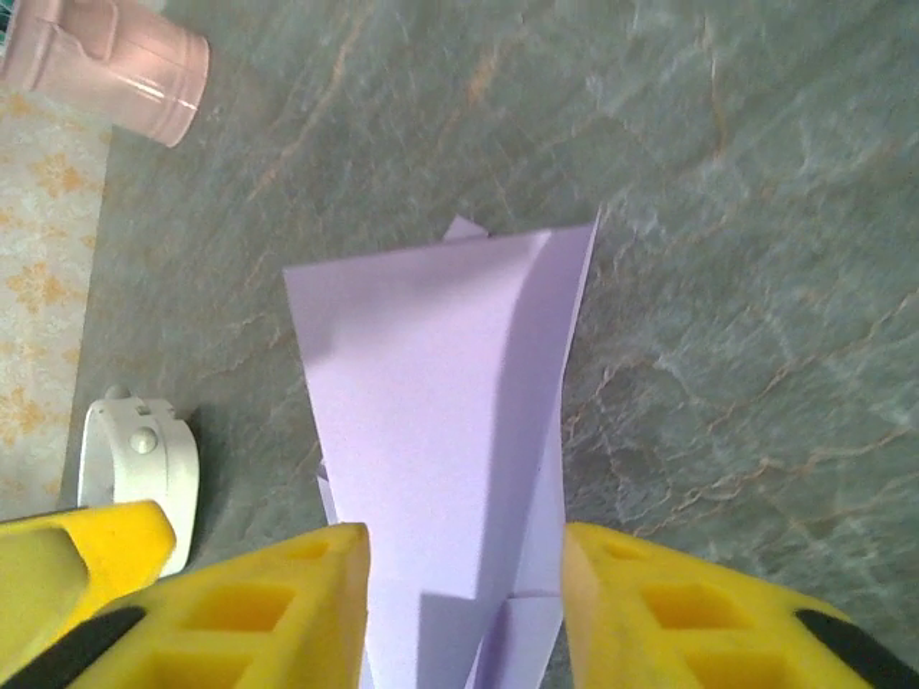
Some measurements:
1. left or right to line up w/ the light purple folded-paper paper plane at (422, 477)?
left
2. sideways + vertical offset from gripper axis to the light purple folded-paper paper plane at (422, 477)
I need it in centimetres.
left 1.4 and down 4.8
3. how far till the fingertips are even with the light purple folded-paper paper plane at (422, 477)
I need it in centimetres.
7.6
